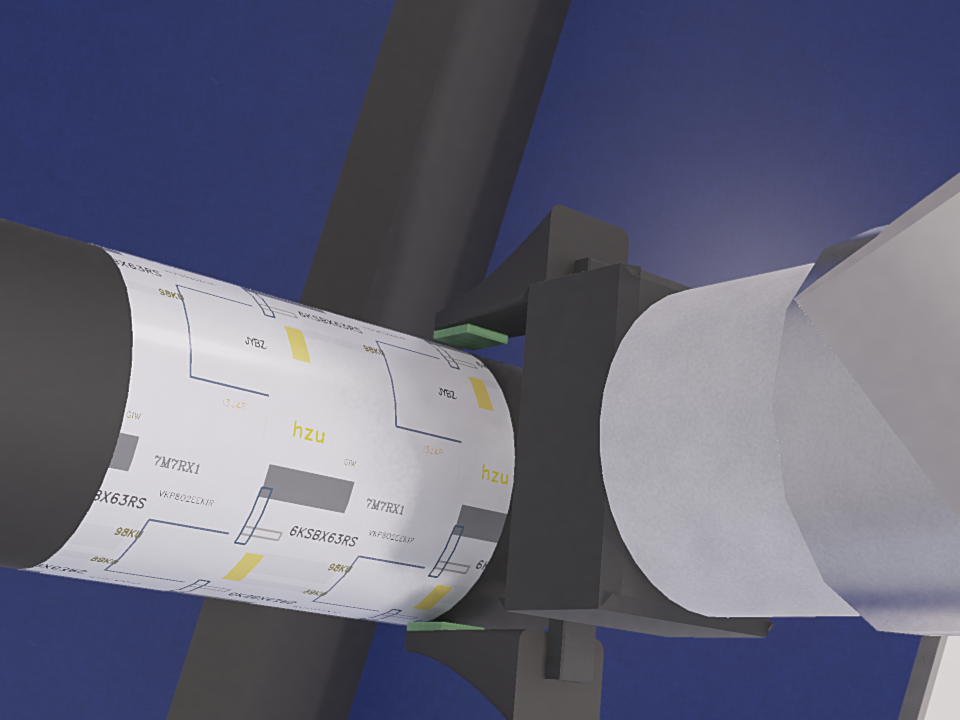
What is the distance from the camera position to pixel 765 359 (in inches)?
12.17

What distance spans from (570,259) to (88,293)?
0.122 meters

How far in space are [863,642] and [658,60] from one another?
0.594 m

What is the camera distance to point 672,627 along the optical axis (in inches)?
14.52

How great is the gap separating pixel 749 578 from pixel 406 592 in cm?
11.1

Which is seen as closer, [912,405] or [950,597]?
[912,405]

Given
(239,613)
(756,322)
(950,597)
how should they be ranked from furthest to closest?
(239,613) → (756,322) → (950,597)

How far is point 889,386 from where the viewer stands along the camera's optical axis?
26.4 cm

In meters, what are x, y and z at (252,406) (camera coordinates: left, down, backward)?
(0.051, 0.010, -0.362)

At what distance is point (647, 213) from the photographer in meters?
1.569

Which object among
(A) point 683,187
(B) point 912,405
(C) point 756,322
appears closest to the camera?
(B) point 912,405

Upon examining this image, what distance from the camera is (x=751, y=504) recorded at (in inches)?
12.21

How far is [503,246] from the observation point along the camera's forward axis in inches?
61.66

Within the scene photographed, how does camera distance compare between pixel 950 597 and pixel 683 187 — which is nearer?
pixel 950 597

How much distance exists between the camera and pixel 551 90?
1.577 meters

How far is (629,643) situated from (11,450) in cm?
125.9

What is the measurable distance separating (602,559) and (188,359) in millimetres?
100

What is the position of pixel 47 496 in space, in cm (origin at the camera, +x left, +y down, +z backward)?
(9.0, 2.8, -33.8)

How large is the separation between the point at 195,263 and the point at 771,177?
0.564 m

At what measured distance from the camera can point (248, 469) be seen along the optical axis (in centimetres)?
36.2

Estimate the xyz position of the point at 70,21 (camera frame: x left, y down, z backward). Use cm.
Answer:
(40.0, -33.1, -158.1)

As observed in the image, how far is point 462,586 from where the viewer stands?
413mm

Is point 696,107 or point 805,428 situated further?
point 696,107
